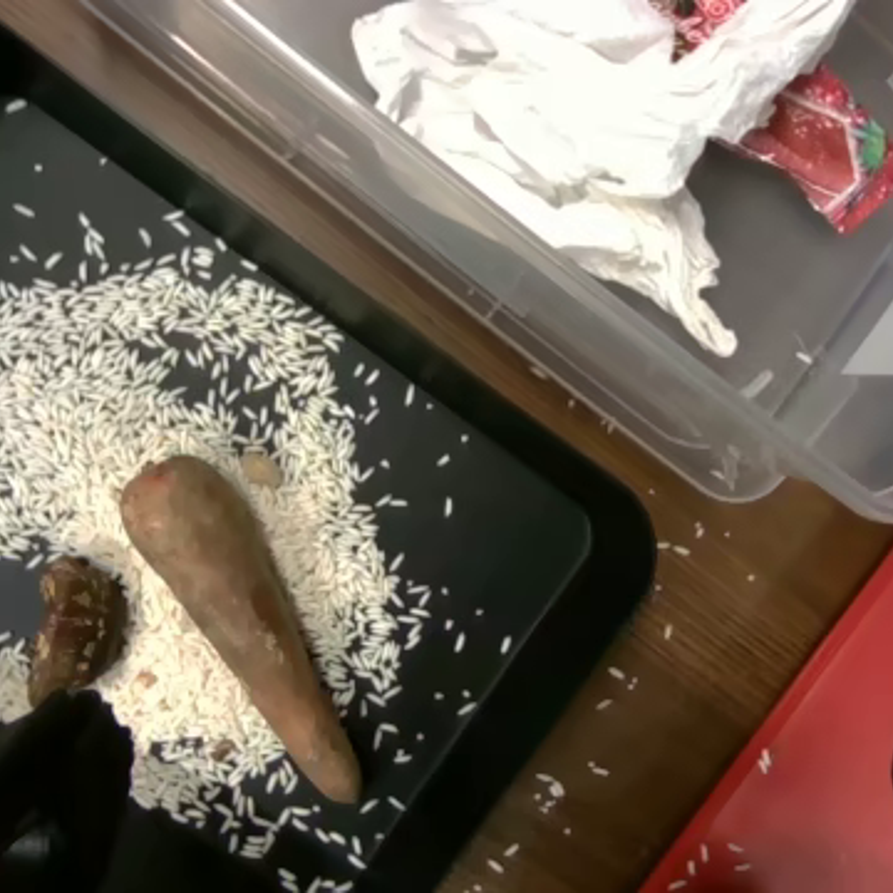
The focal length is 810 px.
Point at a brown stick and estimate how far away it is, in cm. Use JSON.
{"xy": [194, 532], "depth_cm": 23.2}
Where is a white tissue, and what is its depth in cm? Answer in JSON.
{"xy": [537, 88], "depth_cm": 25.2}
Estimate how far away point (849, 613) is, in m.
0.299
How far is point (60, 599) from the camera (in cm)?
23.8
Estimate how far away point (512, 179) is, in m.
0.262
